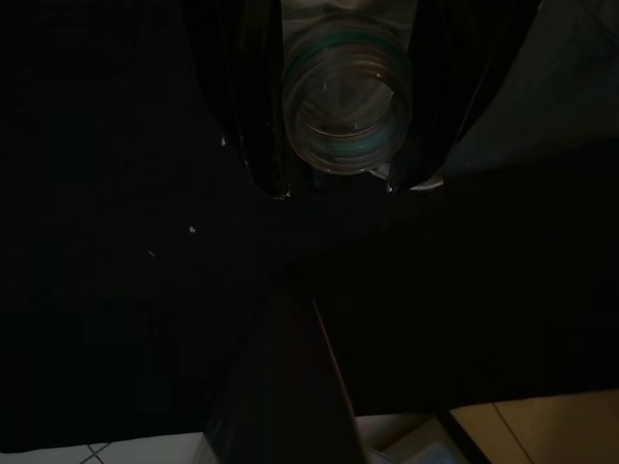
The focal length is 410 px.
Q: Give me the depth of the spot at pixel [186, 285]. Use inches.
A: 26 inches
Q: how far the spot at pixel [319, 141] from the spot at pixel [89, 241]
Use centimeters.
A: 64 centimeters
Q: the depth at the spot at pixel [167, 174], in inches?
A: 25 inches
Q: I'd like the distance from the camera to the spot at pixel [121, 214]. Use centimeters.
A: 64 centimeters
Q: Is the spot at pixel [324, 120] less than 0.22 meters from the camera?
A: yep
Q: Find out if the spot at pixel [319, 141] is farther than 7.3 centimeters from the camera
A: yep
